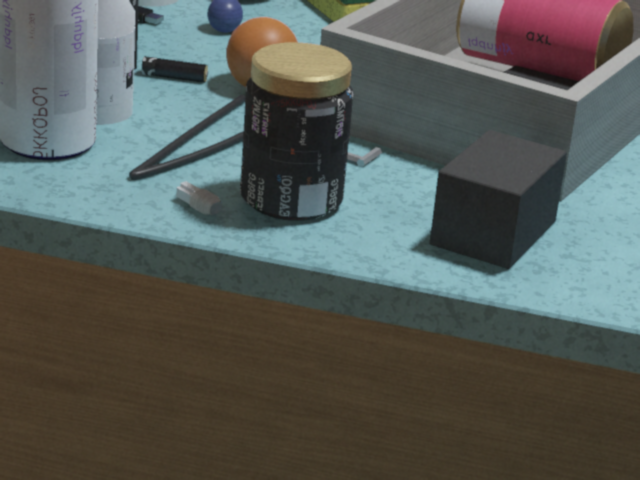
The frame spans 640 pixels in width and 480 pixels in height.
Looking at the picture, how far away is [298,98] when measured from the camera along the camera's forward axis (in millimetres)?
1009

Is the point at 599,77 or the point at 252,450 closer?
the point at 599,77

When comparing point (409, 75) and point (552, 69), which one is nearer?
point (409, 75)

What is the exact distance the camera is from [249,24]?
3.984 feet

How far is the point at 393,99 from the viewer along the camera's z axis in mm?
1148

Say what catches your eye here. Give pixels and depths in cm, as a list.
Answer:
- battery (174, 69): 124.0 cm
- can (545, 33): 120.2 cm

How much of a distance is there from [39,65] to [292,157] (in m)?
0.185

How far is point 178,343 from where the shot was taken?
85.35 inches

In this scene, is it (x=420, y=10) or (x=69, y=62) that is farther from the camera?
(x=420, y=10)

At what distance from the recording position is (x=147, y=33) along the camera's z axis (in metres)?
1.332

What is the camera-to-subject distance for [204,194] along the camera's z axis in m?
1.048

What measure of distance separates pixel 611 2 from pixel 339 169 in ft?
0.937

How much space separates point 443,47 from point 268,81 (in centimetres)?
34.6

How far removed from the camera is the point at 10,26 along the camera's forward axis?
41.76 inches

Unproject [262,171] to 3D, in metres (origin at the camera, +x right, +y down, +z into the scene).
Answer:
(-0.037, -0.044, 1.035)

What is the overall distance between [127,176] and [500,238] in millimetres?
260

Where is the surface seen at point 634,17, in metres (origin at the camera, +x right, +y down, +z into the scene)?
(0.262, -0.185, 1.339)

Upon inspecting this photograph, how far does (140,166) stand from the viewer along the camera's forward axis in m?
1.091
